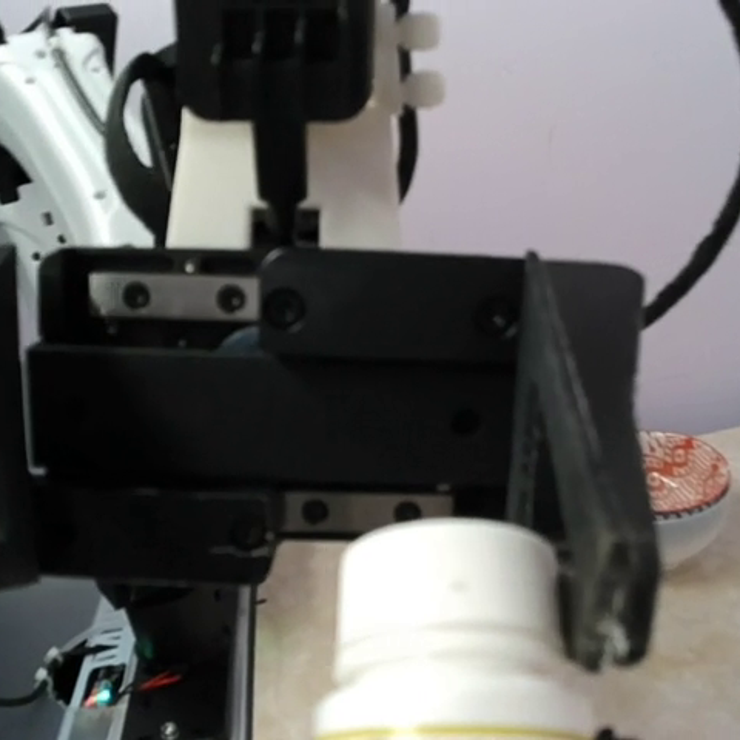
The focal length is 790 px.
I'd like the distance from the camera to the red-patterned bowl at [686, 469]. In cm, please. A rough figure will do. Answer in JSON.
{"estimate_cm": 59}
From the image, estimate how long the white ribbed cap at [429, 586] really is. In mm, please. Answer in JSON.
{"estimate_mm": 26}
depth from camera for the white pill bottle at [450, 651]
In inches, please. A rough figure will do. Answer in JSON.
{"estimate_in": 3}
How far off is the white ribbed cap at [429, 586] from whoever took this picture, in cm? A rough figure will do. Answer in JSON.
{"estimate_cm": 9}
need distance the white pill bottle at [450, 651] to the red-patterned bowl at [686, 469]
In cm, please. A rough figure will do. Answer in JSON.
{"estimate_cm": 55}
